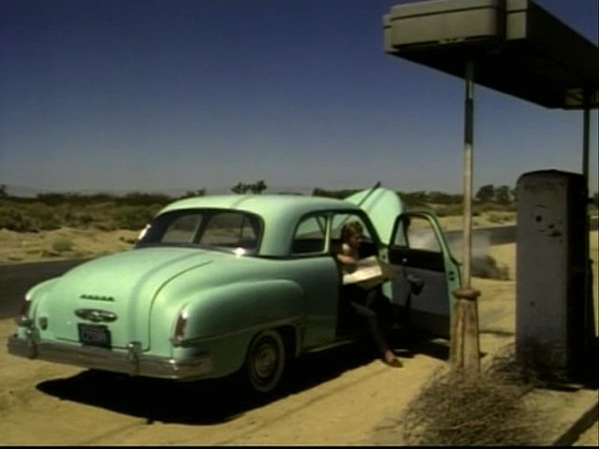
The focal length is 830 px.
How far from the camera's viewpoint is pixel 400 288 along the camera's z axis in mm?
8586

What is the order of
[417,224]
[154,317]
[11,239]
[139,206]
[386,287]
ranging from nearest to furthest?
[154,317] → [386,287] → [11,239] → [417,224] → [139,206]

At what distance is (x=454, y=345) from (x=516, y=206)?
1.34 meters

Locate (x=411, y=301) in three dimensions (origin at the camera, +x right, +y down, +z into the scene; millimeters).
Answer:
(1144, 790, 8523)

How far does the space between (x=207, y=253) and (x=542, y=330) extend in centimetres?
287

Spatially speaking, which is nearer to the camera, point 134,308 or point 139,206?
point 134,308

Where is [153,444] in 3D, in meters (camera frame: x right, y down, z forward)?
(-0.96, 1.45, 5.48)

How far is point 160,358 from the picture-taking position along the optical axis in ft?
19.4

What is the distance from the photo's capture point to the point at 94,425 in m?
6.03

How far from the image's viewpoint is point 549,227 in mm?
6871

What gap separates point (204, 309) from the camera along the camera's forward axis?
19.5 feet

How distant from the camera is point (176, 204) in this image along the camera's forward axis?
26.5 ft

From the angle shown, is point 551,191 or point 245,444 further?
point 551,191

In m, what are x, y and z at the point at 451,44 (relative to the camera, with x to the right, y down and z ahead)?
(1.15, -1.37, 6.32)

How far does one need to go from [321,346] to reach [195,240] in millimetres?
1485

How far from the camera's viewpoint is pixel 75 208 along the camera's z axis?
73.1 m

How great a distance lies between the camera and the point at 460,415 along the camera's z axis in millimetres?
5059

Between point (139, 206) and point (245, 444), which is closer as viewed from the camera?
point (245, 444)

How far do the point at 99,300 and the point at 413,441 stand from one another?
2574 mm

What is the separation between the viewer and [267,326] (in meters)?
6.61

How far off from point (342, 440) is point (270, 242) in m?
2.14

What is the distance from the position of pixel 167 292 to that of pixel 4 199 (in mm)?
70773

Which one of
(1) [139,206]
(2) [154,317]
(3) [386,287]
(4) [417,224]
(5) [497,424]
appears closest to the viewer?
(5) [497,424]
